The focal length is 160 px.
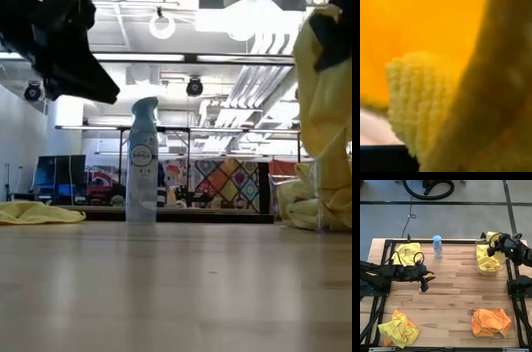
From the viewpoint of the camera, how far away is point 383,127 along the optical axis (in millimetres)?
420

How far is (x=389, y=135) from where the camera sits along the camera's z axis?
1.333 ft

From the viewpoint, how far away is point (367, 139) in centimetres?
38.8

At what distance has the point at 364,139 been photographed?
1.272 ft
